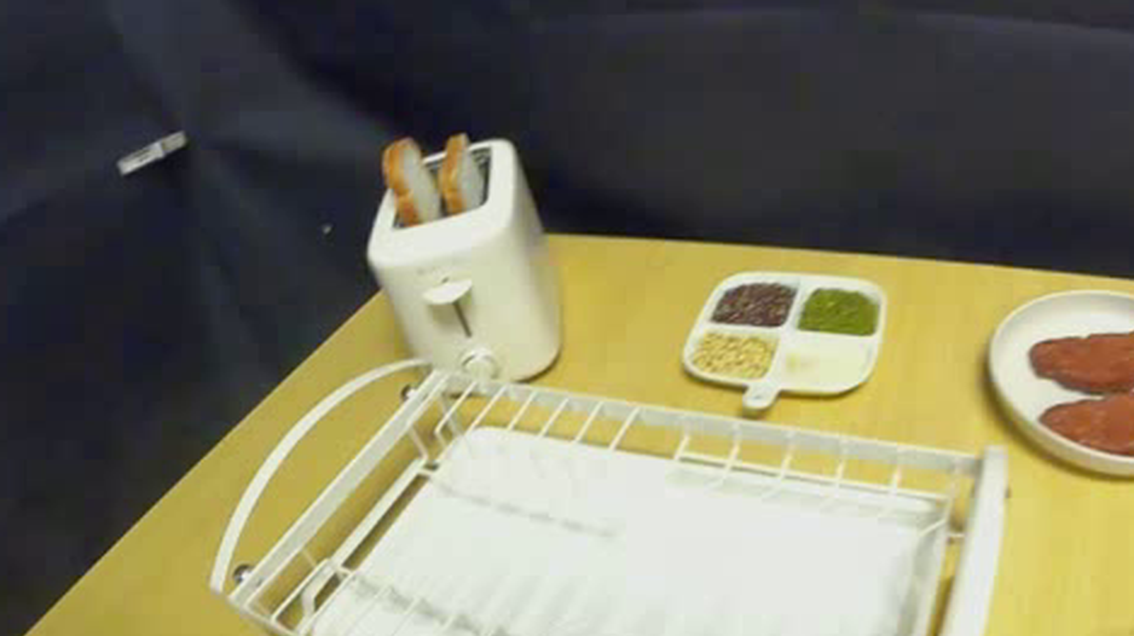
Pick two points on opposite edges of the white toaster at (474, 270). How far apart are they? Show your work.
Physical span ≈ 12.7 cm
Endpoints: (391, 303), (542, 244)
Apparent span = sqrt((542 - 391)^2 + (303 - 244)^2) = 162 px
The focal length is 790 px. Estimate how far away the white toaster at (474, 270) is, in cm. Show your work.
Depth = focal length * physical span / apparent span = 790 * 12.7 / 162 = 61.9 cm
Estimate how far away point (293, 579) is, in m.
0.50
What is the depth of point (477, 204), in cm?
63.9
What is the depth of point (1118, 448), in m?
0.44
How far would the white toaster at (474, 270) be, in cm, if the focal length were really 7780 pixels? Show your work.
Depth = focal length * physical span / apparent span = 7780 * 12.7 / 162 = 609.9 cm
